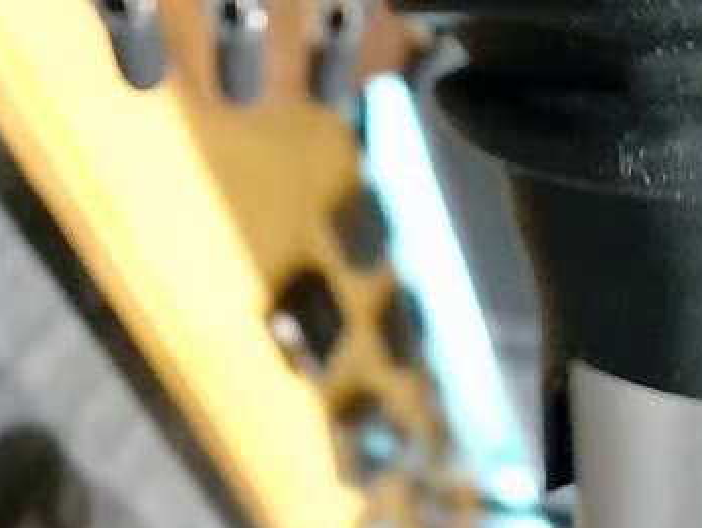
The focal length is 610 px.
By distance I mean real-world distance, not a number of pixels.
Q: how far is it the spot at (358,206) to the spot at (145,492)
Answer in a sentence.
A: The distance of the spot at (358,206) from the spot at (145,492) is about 500mm.
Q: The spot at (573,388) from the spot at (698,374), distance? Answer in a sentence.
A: The distance from the spot at (573,388) to the spot at (698,374) is 16mm.
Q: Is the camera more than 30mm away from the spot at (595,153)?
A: Yes.
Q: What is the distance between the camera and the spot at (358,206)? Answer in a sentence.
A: The camera's distance to the spot at (358,206) comes out to 921mm.
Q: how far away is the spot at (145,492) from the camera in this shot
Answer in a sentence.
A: The camera sees the spot at (145,492) at a depth of 830mm.
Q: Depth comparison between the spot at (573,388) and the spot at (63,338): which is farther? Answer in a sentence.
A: Between the spot at (573,388) and the spot at (63,338), the one lying at greater depth is the spot at (63,338).
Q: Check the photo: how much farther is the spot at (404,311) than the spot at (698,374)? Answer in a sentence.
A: The depth of the spot at (404,311) exceeds that of the spot at (698,374) by 995mm.
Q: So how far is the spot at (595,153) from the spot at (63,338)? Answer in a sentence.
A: Going straight from the spot at (595,153) to the spot at (63,338) covers 735mm.
